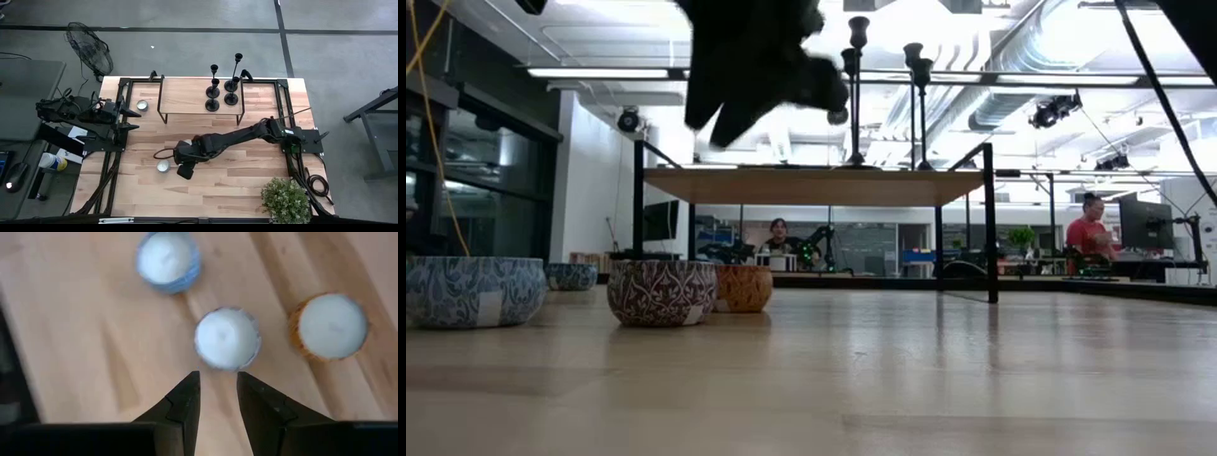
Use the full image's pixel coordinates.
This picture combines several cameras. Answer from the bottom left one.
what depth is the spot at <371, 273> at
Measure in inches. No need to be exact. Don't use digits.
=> eight inches
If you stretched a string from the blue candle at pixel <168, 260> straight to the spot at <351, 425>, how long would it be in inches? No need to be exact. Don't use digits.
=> eight inches
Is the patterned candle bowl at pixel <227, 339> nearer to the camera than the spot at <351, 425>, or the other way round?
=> the spot at <351, 425>
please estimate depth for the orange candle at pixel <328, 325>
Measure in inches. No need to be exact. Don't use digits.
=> seven inches
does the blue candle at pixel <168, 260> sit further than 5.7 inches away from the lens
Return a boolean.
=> true
